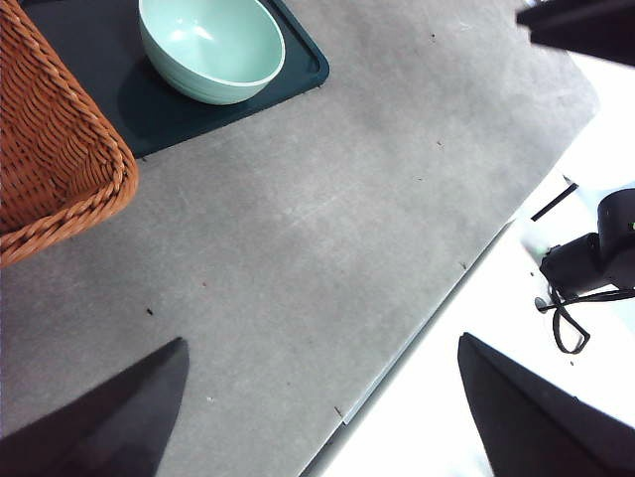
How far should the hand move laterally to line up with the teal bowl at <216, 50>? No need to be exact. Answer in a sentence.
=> In the left-right direction, the teal bowl at <216, 50> is displaced from the claw by 4 in left.
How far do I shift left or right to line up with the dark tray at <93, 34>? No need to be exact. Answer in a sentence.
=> Laterally, the dark tray at <93, 34> lies away from the gripper tips by 8 in left.
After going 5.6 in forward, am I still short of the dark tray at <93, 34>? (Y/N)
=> Y
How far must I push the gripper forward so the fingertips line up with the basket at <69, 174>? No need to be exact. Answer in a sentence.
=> The gripper's remaining advance to be level with the basket at <69, 174> is 7 in.
